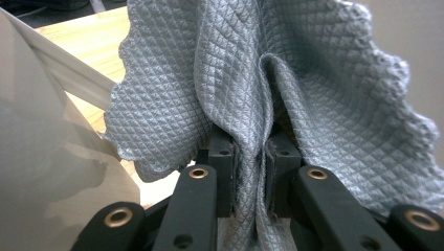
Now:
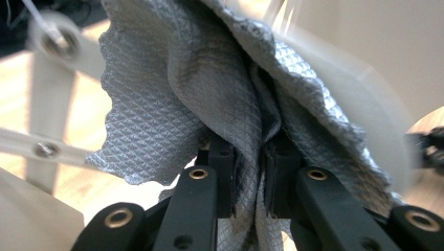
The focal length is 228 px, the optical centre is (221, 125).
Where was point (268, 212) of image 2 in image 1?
moved
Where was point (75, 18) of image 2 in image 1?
out of view
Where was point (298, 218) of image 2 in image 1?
on the gripper
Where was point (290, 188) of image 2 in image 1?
on the gripper
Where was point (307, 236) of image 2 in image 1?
on the gripper
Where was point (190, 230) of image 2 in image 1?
on the gripper
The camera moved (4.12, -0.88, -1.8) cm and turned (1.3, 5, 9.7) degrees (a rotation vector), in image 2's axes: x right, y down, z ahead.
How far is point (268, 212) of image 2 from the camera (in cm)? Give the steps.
Match in image 1: it moved, so can't triangulate
Depth by eye ≈ 8.2 cm
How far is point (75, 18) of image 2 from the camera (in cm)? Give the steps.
Match in image 1: out of view, so can't triangulate
Depth by eye ≈ 147.2 cm
